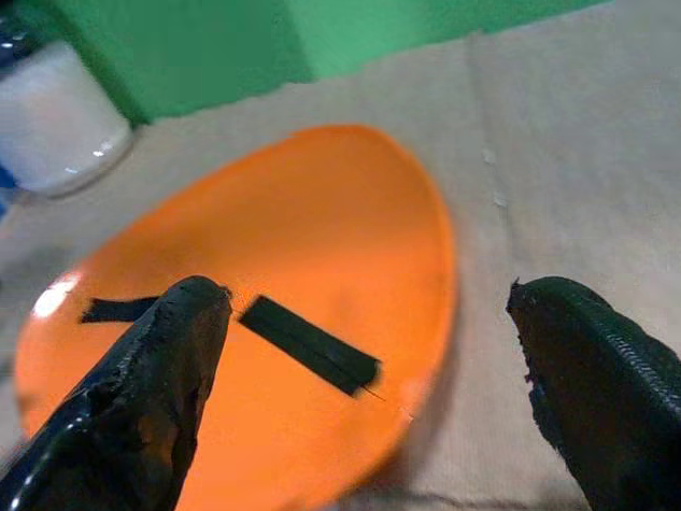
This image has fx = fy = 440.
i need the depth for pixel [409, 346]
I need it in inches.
The camera is 7 inches from pixel [409, 346].
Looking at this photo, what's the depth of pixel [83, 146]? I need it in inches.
15 inches, roughly.
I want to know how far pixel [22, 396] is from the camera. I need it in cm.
Roughly 22 centimeters from the viewpoint.
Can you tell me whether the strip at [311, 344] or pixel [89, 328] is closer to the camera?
The strip at [311, 344] is in front.
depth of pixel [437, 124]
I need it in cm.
Looks like 29 centimeters.
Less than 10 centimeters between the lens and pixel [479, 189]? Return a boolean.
False
